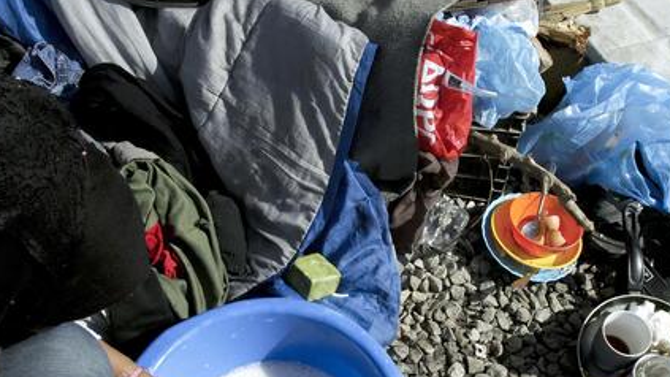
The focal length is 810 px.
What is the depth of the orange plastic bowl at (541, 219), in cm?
261.1
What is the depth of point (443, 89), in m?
2.32
